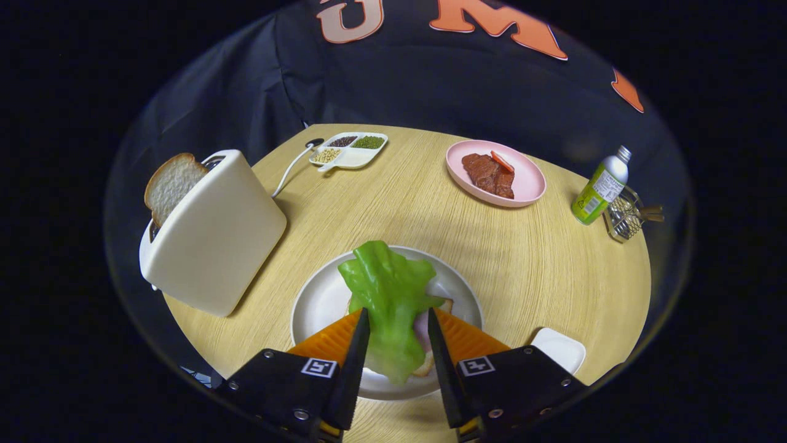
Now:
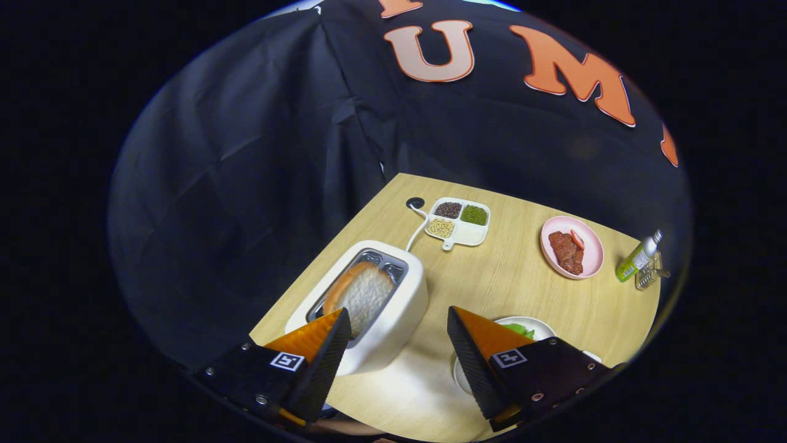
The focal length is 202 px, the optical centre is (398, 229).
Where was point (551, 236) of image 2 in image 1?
[464, 158]
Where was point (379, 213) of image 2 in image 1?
[278, 157]
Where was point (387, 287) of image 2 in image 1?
[197, 175]
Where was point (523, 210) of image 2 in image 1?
[434, 139]
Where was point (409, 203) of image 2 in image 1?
[309, 143]
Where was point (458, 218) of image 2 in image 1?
[349, 145]
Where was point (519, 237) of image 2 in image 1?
[420, 159]
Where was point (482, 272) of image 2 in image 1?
[361, 195]
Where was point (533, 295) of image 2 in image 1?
[432, 221]
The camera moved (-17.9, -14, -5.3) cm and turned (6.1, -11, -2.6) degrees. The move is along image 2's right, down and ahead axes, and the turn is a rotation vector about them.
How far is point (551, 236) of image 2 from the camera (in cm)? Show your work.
In image 1: (464, 158)
Lens distortion: too large to triangulate
Estimated depth ≈ 41.2 cm
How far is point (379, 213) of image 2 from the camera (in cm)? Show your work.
In image 1: (278, 157)
Lens distortion: too large to triangulate
Estimated depth ≈ 60.5 cm
